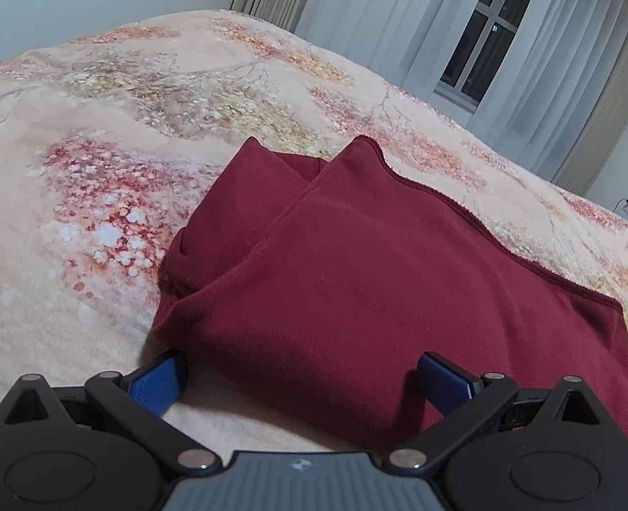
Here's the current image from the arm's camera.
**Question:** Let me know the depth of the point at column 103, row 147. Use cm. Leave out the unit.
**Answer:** 20.3

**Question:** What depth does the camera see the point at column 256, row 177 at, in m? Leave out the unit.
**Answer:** 0.230

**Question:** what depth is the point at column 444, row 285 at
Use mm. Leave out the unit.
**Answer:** 219

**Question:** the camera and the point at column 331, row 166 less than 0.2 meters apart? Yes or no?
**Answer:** No

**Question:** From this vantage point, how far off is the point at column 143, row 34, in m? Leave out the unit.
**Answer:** 0.452

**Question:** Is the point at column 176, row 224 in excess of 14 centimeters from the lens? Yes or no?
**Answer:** Yes

